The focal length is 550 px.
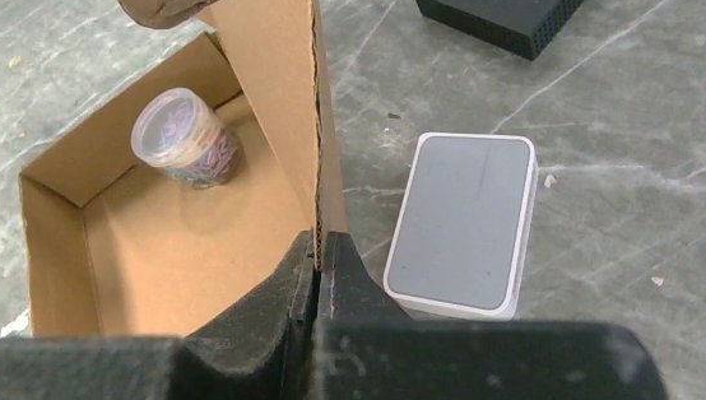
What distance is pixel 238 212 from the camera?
0.39 m

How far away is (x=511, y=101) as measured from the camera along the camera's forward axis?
1.147 ft

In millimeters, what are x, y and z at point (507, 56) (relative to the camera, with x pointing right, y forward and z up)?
(103, 365, 96)

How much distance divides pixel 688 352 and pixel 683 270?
3.9 centimetres

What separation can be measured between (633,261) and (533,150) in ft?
0.25

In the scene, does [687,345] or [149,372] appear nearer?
[149,372]

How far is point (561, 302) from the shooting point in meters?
0.29

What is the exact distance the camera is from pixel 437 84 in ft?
1.24

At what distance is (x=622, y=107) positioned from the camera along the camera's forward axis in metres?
0.32

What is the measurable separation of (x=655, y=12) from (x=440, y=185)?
0.18 metres

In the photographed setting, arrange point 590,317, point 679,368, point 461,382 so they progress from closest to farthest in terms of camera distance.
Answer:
point 461,382 → point 679,368 → point 590,317

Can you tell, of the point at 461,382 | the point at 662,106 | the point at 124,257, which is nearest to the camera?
the point at 461,382

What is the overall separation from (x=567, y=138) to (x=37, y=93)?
0.53 m

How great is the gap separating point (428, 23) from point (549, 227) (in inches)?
7.20

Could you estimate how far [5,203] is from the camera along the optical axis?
0.51 m

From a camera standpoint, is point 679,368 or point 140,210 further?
point 140,210

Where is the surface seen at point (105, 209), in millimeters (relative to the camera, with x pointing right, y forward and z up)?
(-203, 450, -8)

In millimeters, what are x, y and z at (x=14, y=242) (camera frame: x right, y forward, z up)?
(-298, 482, -37)

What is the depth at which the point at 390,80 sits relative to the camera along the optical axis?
39.5 centimetres

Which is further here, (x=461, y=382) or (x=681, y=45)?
(x=681, y=45)

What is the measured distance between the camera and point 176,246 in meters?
0.40

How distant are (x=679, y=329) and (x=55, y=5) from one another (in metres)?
0.70

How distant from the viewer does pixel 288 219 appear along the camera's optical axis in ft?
1.23
